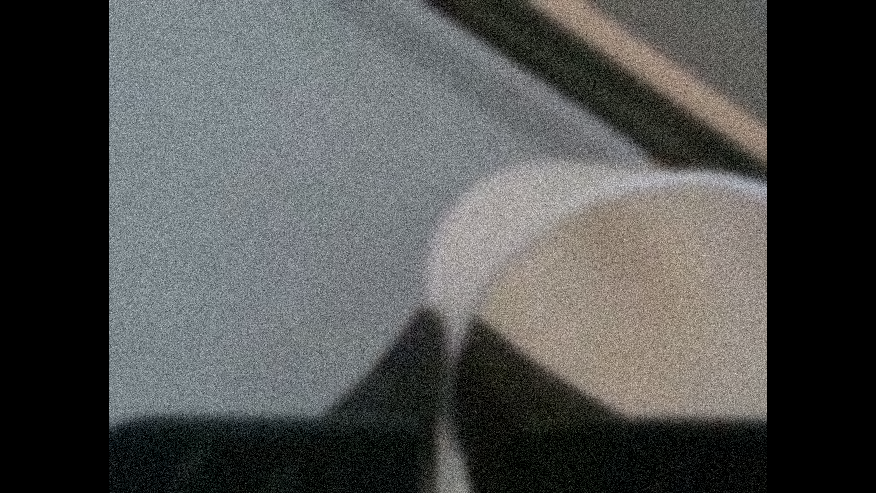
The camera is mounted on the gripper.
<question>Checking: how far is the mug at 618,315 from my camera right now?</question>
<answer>15.3 centimeters</answer>
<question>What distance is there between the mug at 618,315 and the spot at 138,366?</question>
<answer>22.9 centimeters</answer>
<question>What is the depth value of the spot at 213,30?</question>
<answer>21.2 centimeters</answer>
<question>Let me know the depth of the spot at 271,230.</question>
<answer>21.1 centimeters</answer>
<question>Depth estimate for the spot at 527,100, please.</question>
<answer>21.4 centimeters</answer>
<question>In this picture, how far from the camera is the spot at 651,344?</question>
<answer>14.6 centimeters</answer>
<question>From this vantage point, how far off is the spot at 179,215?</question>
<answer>21.0 centimeters</answer>
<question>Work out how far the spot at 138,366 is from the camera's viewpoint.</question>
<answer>21.7 centimeters</answer>
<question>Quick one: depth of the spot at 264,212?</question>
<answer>21.1 centimeters</answer>
